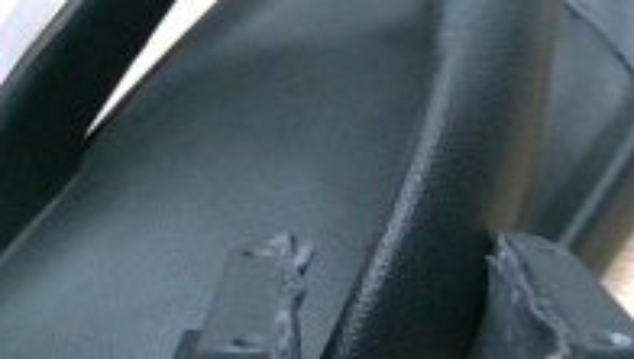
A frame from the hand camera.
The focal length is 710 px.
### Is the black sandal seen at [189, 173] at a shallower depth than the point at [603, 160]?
No

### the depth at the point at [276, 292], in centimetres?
Roughly 8 cm

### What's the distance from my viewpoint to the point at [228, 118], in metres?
Roughly 0.17 m

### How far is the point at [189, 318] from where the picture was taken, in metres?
Roughly 0.14 m

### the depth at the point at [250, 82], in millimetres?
Roughly 178 mm

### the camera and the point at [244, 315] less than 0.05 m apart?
No

